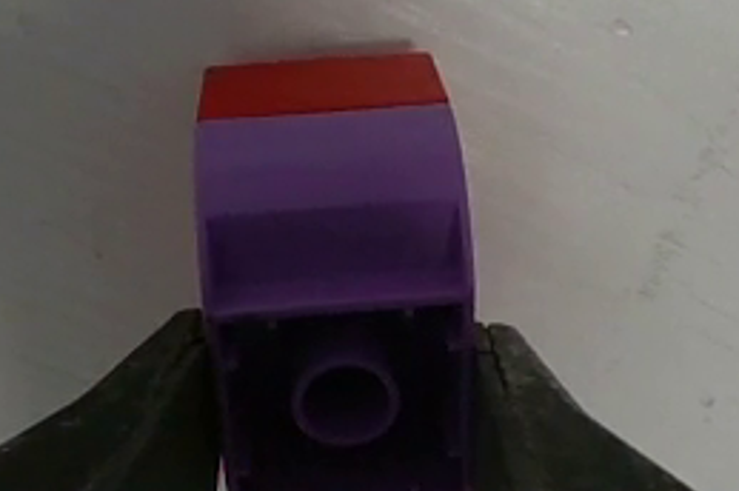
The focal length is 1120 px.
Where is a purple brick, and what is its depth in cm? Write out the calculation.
Position in the image: (332, 215)
Endpoints: (210, 335), (472, 318)
Size in pixels = √((472 - 210)² + (335 - 318)²) = 263 px
Real size ≈ 3.2 cm
Depth = focal length × real size / size in pixels = 1120 × 3.2 / 263 = 13.6 cm
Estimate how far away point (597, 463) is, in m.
0.094
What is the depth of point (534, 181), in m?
0.174
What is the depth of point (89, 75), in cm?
15.7
